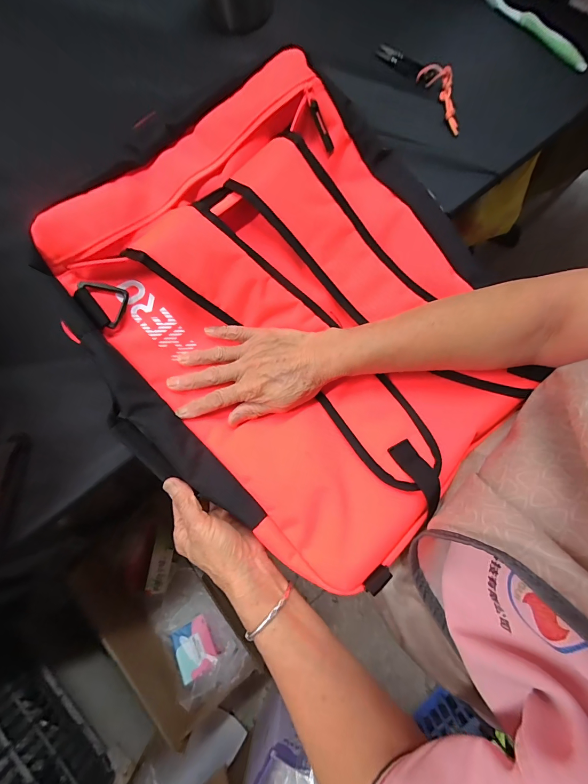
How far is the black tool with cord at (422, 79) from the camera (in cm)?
45.1
